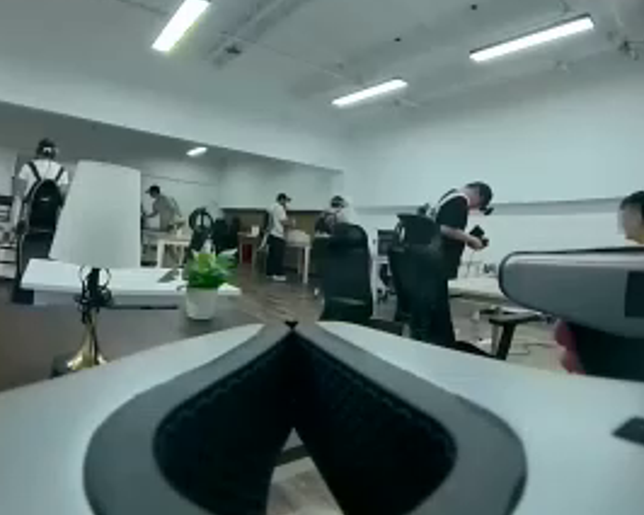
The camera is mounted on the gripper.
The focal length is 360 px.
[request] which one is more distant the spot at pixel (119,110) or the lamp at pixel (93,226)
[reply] The spot at pixel (119,110), I'd say.
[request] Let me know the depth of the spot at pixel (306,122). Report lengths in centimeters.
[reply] That's 583.0 cm.
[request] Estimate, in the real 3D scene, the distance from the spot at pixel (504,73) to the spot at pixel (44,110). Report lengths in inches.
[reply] That's roughly 226.1 in.
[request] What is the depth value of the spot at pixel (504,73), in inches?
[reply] 158.8 in from the camera.
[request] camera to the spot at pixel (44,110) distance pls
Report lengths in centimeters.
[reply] Its depth is about 333.1 cm.
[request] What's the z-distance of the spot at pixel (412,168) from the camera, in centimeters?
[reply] 518.3 cm.
